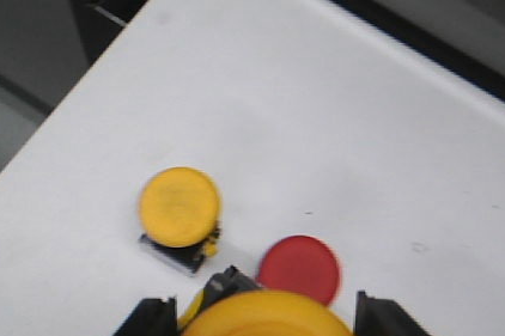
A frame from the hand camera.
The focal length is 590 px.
1. I need to know whether the yellow button at pixel (181,196) is narrow enough for fingers that open to 0.01 metres. Is it? Write 1 for yes and 0 for no.
0
2. Taking the red button at pixel (300,264) as reference, does the yellow button at pixel (181,196) lie to the right or left of it in the picture?
left
3. In the image, to move the yellow button at pixel (181,196) to the red button at pixel (300,264), is the direction down or up?
down
